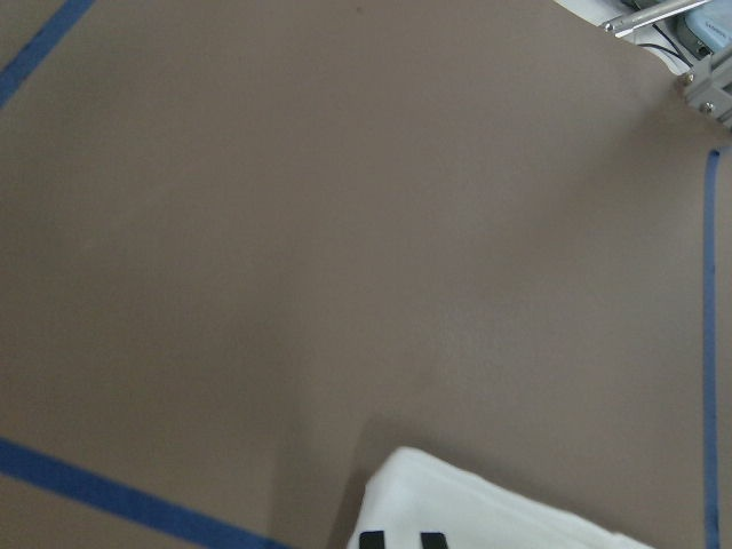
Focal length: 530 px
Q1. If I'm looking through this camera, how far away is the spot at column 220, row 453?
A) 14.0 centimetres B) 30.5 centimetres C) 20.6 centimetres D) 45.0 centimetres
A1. C

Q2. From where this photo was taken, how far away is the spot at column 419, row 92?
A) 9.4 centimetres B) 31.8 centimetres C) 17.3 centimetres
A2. B

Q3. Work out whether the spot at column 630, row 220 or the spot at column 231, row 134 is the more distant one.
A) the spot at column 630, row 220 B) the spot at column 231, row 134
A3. A

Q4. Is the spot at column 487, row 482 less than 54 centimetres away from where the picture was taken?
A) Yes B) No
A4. A

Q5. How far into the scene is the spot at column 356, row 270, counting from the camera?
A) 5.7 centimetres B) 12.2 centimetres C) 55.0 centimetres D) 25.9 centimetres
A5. D

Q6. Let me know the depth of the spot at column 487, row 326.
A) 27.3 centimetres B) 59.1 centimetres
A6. A

